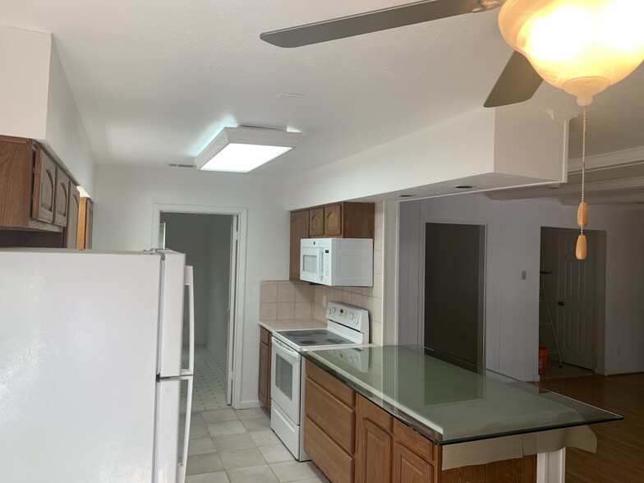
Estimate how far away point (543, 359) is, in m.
6.402
